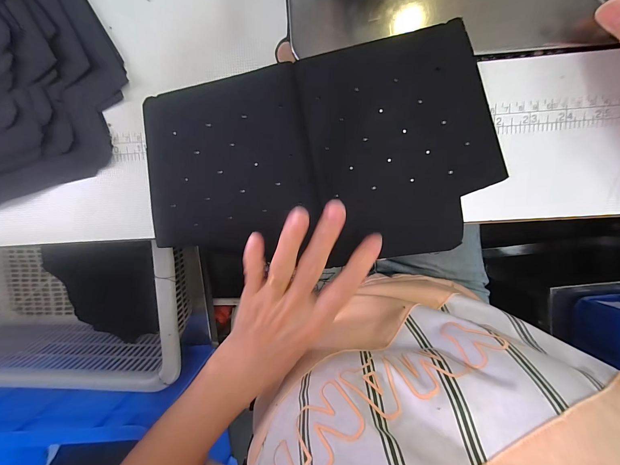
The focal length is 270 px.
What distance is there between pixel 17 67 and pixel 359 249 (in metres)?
0.30

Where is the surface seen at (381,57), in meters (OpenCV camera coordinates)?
(0.054, -0.131, 0.200)

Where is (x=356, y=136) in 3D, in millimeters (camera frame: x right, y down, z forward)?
(36, -76, 209)

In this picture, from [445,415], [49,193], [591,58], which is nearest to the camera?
[445,415]

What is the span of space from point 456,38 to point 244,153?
0.588ft

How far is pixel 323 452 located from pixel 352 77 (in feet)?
0.83

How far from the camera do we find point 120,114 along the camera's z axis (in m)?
0.22

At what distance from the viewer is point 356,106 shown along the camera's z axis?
207 mm

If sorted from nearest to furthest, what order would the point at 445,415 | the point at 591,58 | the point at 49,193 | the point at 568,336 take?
the point at 445,415
the point at 591,58
the point at 49,193
the point at 568,336

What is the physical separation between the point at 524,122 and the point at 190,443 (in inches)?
14.21

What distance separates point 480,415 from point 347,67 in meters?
0.25

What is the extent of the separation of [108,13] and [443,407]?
0.37 metres

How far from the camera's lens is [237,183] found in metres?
0.22

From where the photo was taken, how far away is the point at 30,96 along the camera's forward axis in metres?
0.21

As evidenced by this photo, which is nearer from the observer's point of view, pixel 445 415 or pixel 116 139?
pixel 445 415

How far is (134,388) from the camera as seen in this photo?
38.0 cm

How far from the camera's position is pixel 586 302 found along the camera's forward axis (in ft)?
1.48

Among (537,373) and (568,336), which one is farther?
(568,336)

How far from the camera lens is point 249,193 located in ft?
0.72

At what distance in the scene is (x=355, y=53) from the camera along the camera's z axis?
200 mm

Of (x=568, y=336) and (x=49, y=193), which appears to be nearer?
(x=49, y=193)

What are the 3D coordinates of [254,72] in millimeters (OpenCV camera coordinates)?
(-43, -125, 207)

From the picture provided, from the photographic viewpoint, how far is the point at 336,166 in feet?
0.70
